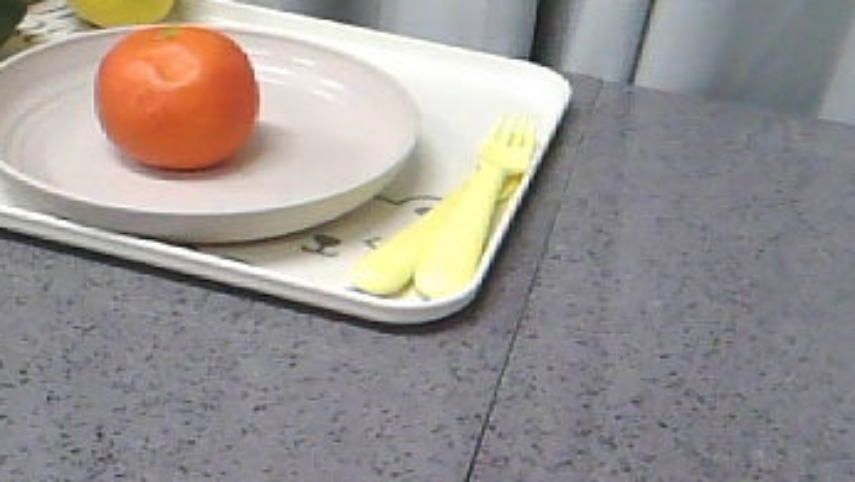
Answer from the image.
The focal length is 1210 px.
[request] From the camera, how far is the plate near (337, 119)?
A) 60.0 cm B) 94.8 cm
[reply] A
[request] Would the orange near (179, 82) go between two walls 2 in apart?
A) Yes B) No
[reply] B
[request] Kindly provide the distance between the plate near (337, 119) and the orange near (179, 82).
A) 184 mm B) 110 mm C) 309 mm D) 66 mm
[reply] B
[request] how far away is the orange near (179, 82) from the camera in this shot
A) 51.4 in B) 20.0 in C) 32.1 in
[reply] B
